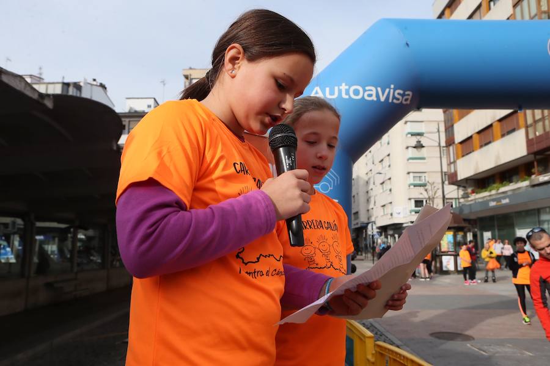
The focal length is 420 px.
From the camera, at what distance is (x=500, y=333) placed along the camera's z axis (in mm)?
7676

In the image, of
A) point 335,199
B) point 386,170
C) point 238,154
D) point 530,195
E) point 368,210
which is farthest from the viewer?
point 368,210

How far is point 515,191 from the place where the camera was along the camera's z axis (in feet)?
79.1

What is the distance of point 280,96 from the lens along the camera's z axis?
4.25ft

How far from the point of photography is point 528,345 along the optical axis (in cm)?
678

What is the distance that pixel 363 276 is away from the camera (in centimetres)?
127

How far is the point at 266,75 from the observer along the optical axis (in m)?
1.28

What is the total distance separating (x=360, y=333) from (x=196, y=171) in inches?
120

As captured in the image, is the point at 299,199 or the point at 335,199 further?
the point at 335,199

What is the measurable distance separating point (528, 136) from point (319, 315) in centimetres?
2499

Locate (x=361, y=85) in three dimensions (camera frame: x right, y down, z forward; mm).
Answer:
(864, -973, 4199)

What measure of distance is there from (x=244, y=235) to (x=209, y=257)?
0.33 feet

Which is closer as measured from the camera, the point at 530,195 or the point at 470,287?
the point at 470,287

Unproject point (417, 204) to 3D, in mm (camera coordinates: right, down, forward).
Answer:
(15654, 2380, 46125)

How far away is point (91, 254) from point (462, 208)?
24.1 meters

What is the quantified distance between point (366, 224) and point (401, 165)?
11.6 meters

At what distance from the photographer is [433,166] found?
4594 cm

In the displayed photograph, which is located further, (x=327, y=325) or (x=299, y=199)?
(x=327, y=325)

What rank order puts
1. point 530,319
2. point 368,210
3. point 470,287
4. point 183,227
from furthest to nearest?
point 368,210, point 470,287, point 530,319, point 183,227

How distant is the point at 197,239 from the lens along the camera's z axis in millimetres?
1002

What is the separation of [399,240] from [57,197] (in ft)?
31.6

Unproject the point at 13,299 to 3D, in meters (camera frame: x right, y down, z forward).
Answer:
(-5.95, 2.64, 9.55)

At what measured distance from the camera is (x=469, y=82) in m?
4.48
